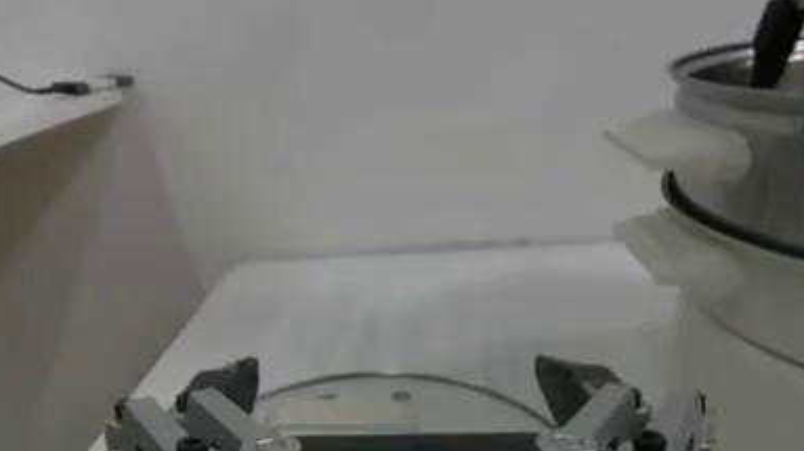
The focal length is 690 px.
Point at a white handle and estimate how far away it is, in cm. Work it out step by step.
Pixel: (672, 143)
Endpoints: (605, 132), (750, 154)
Apparent size = √((750 - 605)² + (154 - 132)²) = 147 px
Physical size ≈ 7.8 cm
Depth = focal length · physical size / apparent size = 690 · 7.8 / 147 = 36.6 cm
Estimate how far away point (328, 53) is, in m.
0.719
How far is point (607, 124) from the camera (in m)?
0.702
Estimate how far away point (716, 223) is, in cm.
34.7
